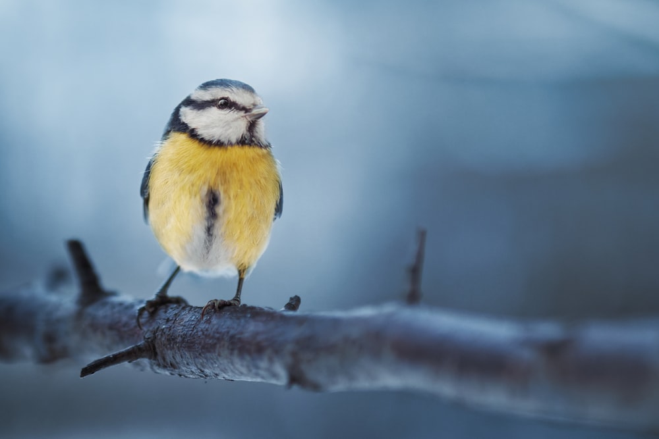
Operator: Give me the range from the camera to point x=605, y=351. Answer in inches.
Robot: Looks like 10.1 inches.
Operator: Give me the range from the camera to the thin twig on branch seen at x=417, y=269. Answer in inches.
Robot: Looks like 12.4 inches.
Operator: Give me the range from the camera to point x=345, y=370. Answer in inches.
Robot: Looks like 11.6 inches.
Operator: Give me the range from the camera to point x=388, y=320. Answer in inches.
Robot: Looks like 11.4 inches.
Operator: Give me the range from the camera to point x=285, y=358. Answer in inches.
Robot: Looks like 12.2 inches.
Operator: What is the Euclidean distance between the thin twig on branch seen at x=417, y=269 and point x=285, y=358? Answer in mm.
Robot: 58 millimetres or so.
